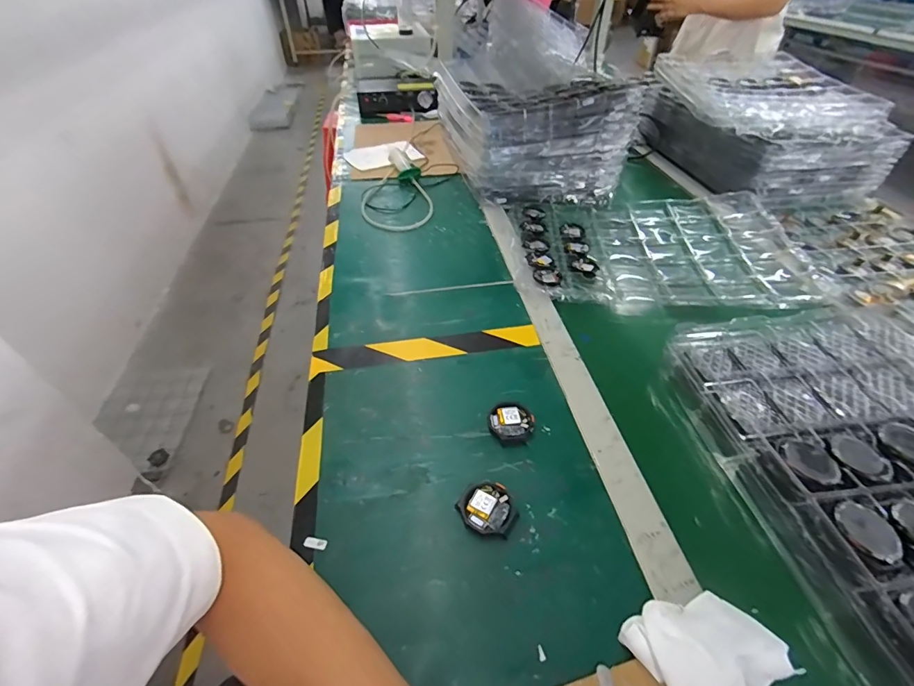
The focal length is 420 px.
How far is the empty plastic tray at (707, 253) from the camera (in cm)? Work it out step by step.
Edge pixels: (600, 270), (807, 264)
True span ≈ 34.3 cm
Span in the image = √((807 - 600)² + (270 - 264)²) = 207 px
Depth = focal length · true span / span in the image = 420 · 34.3 / 207 = 69.6 cm
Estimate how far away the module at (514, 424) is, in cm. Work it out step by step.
Edge pixels: (487, 423), (535, 423)
True span ≈ 5.2 cm
Span in the image = 535 - 487 = 48 px
Depth = focal length · true span / span in the image = 420 · 5.2 / 48 = 45.5 cm
